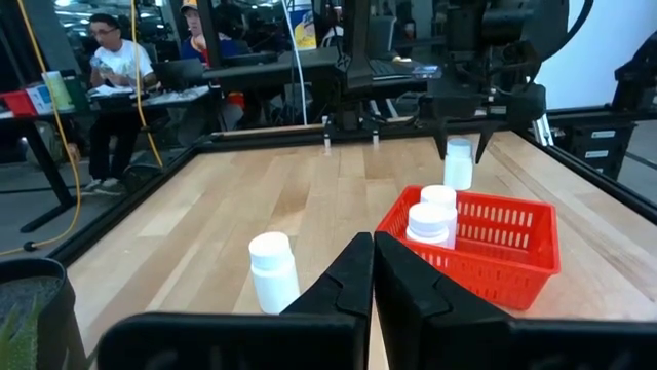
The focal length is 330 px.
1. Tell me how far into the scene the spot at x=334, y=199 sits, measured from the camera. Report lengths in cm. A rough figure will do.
51 centimeters
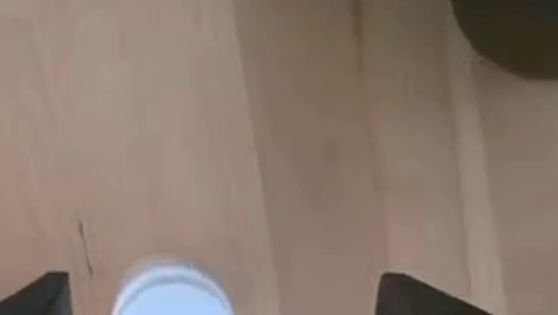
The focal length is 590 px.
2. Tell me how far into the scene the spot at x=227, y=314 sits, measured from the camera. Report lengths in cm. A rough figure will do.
16 centimeters
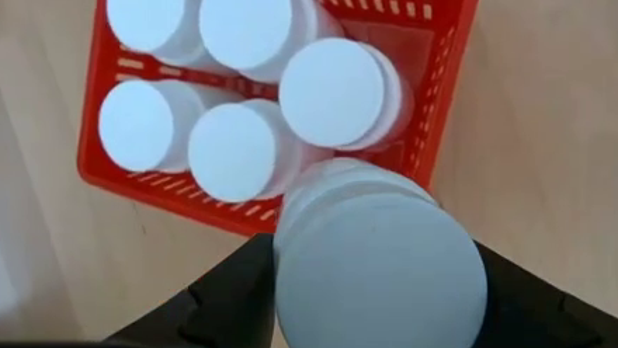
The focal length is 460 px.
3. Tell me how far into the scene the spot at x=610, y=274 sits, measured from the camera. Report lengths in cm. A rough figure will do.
20 centimeters
